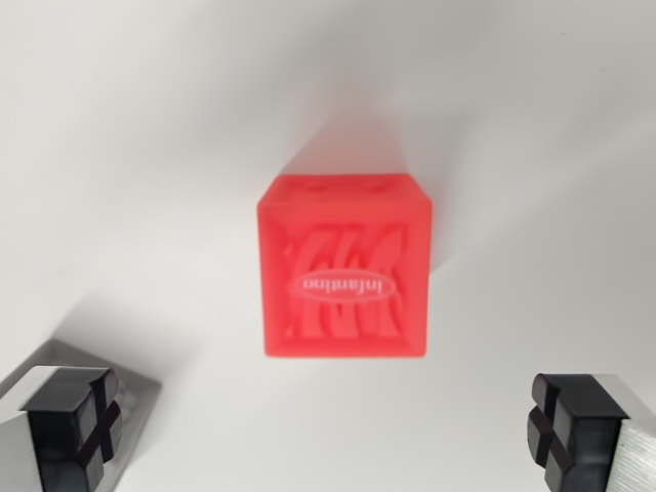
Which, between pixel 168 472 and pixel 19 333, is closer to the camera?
pixel 19 333

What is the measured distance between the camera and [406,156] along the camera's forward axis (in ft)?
0.67

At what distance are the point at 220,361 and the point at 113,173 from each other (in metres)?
0.09

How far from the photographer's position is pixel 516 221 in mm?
211

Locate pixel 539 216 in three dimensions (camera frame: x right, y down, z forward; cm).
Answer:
(8.2, -1.2, 21.0)

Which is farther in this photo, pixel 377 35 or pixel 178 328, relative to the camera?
pixel 178 328

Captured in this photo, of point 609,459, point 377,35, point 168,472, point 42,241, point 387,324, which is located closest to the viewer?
point 609,459

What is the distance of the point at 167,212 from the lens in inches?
8.32

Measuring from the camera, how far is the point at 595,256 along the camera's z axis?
21.6 cm

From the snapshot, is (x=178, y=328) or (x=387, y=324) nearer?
(x=387, y=324)

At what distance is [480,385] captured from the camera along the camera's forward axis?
235 mm

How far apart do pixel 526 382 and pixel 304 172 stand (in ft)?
0.45

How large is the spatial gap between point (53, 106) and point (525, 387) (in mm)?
228

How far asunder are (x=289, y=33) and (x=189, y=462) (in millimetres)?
198

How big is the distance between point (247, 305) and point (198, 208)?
0.05m

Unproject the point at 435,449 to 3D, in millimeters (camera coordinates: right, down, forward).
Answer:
(47, 95, 246)

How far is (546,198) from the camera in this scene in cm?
20.8

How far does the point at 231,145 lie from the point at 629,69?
0.498ft

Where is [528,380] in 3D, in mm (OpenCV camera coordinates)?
(86, 60, 234)

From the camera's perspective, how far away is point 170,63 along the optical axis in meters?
0.19

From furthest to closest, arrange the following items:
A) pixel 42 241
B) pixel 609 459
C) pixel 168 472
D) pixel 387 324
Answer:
pixel 168 472 > pixel 42 241 > pixel 387 324 > pixel 609 459

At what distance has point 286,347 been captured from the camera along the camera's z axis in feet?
0.56

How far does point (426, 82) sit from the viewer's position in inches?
7.66
